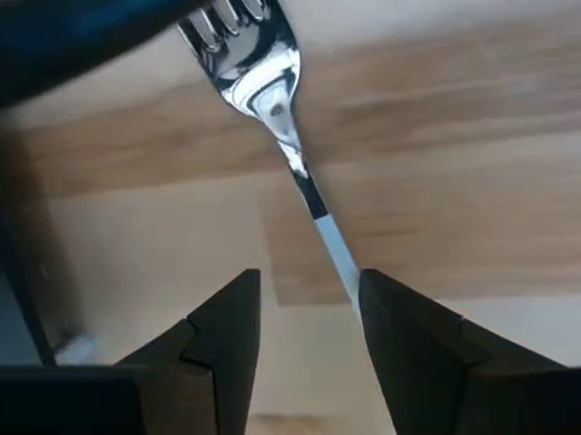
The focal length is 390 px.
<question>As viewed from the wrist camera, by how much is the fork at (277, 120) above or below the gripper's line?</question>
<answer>up by 1.8 inches</answer>
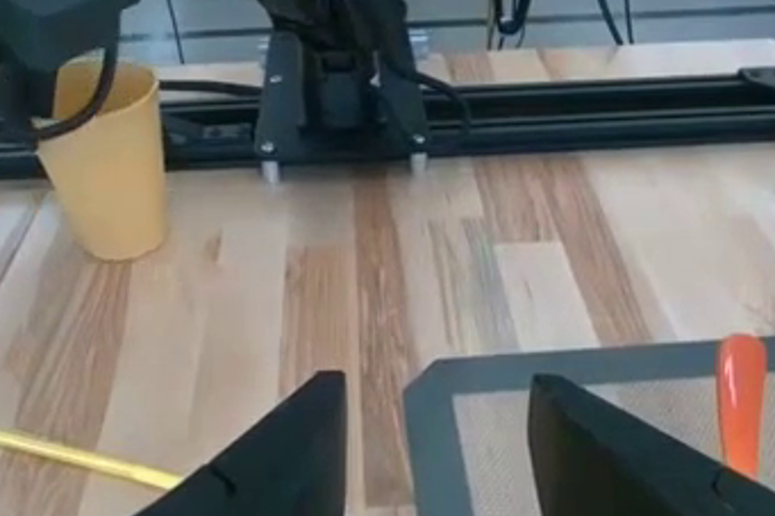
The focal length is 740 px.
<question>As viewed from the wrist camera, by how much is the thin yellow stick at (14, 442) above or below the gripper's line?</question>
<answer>down by 5.8 inches</answer>
